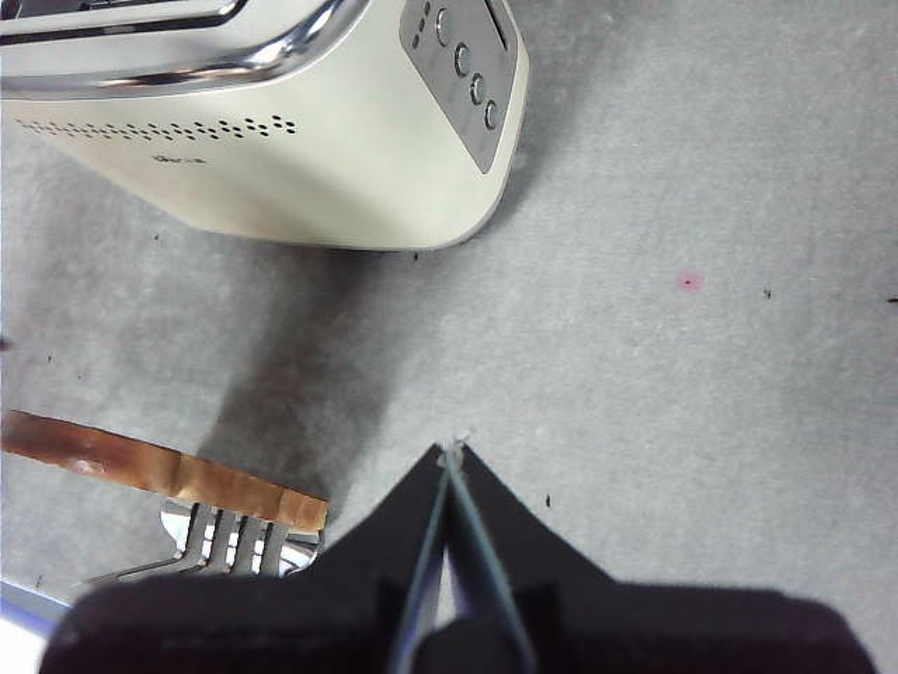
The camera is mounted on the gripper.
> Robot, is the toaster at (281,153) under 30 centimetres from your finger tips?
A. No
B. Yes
B
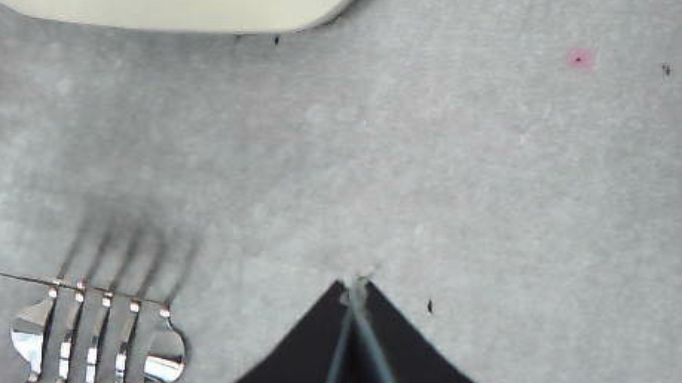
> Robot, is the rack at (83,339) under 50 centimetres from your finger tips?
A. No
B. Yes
B
